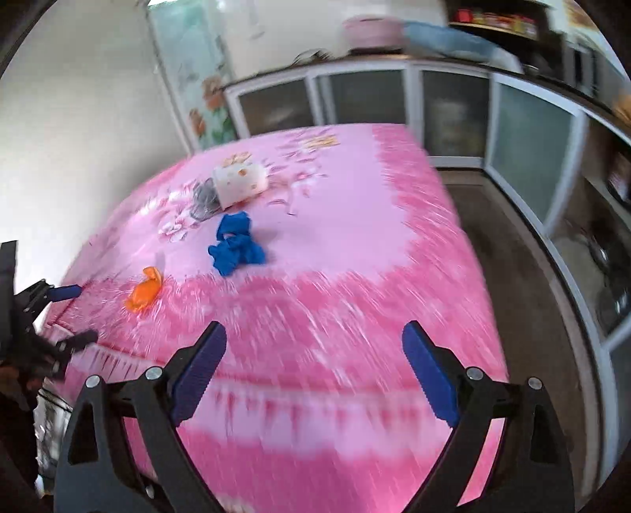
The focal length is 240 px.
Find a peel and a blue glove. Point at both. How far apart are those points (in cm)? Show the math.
Peel: at (144, 294), depth ~ 25.9 cm
Blue glove: at (237, 249), depth ~ 28.4 cm
Offset in the image plane ~ 14.2 cm
Depth offset = 28.4 - 25.9 = 2.5 cm
Straight-line distance = sqrt(offset in the image plane**2 + depth offset**2) = sqrt(14.2**2 + 2.5**2) = 14.4 cm
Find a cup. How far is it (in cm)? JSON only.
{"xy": [241, 184], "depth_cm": 36.4}
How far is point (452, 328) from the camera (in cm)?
18.9
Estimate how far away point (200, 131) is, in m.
1.82
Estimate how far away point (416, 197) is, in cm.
32.7
